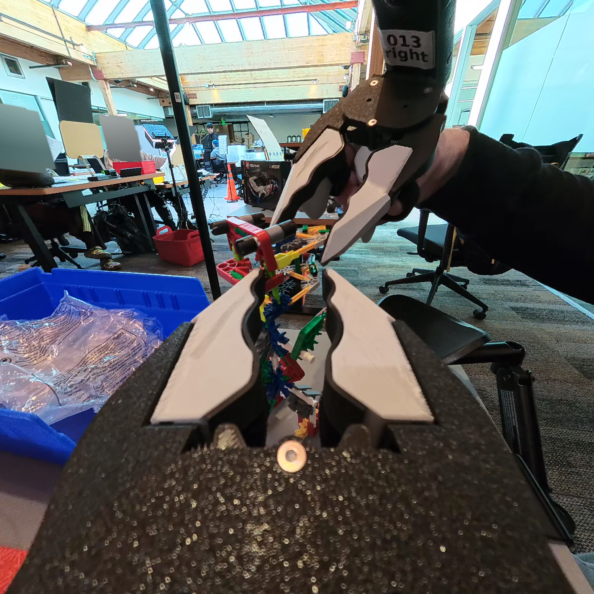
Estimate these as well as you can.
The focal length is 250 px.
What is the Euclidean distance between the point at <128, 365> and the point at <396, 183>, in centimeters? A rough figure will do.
Around 33 centimeters, point to point.
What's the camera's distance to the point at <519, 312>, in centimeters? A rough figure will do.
The depth is 168 centimeters.
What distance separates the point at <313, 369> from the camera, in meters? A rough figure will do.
Somewhere near 0.33 meters.
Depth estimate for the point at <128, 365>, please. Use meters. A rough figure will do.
Maybe 0.29 meters.
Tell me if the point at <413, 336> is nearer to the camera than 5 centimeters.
No
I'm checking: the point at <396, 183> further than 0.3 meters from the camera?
No
